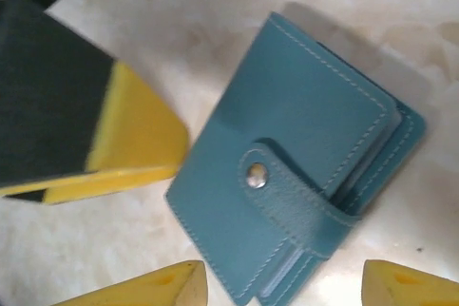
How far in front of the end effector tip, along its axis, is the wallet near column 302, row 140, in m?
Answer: 0.055
